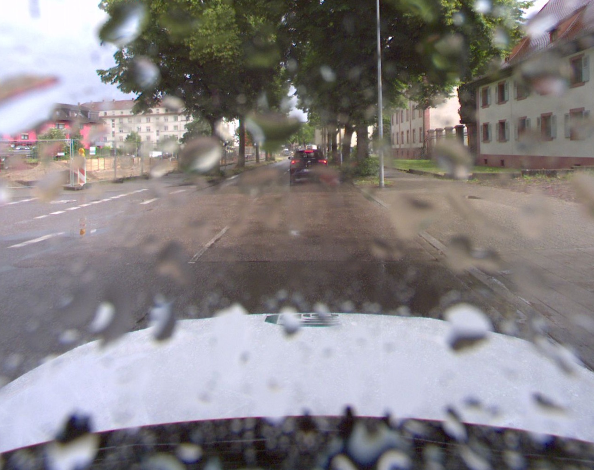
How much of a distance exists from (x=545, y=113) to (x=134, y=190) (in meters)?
24.9

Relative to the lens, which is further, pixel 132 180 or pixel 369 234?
pixel 132 180

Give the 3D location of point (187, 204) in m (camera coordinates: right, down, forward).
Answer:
(-3.13, -0.88, 12.84)

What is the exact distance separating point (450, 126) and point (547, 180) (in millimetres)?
33947

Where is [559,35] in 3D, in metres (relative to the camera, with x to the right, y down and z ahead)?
(16.15, -11.94, 25.99)

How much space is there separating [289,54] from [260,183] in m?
17.7

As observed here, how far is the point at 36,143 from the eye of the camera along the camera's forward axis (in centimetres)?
7808

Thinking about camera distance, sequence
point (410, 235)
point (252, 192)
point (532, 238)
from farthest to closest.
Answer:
point (252, 192) > point (410, 235) > point (532, 238)

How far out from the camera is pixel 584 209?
9201 mm

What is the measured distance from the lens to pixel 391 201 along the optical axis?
11.9 metres

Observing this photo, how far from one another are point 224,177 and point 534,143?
20.5m

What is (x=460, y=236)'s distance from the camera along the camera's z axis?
7.42 metres

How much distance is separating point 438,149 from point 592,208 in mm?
43484

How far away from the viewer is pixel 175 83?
26.5 m

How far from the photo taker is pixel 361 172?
838 inches

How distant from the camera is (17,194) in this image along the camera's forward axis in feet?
54.5

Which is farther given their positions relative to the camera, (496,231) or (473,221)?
(473,221)

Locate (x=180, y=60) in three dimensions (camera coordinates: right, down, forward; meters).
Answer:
(-6.41, -9.30, 23.18)

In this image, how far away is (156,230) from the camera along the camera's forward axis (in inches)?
343

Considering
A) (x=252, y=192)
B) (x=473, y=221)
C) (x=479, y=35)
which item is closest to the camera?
(x=473, y=221)

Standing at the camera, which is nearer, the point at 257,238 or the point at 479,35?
the point at 257,238

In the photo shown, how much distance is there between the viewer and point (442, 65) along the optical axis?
22.1m

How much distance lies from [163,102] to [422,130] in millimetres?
39595
